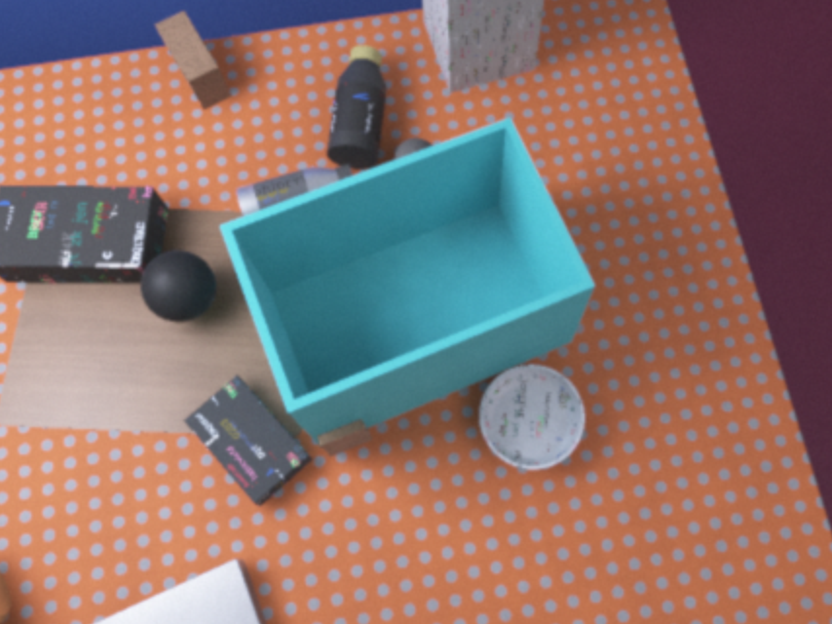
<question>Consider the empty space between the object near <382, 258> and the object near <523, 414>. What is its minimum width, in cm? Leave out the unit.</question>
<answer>0.6</answer>
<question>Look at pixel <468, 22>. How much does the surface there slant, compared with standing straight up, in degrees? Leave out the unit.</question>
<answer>0</answer>
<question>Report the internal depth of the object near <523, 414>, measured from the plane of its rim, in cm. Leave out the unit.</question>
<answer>2.0</answer>
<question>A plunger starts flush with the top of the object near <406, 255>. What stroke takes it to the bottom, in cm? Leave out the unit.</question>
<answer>14.2</answer>
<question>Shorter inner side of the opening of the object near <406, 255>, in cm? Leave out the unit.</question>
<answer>13.9</answer>
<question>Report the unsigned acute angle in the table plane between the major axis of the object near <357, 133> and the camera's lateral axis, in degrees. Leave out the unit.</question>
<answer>84</answer>
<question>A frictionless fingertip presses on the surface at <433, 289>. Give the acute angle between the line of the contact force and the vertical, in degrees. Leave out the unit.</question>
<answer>0</answer>
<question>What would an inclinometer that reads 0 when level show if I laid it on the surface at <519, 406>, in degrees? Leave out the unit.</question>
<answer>0</answer>
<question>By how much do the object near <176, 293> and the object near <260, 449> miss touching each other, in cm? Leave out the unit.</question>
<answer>6.2</answer>
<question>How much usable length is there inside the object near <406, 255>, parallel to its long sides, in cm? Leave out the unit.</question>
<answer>22.2</answer>
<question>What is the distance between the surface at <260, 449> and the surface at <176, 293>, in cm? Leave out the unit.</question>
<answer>14.6</answer>
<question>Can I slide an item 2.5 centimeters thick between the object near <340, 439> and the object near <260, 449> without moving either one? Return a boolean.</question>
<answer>False</answer>
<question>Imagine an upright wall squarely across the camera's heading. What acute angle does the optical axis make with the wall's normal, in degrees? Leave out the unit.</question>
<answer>72</answer>
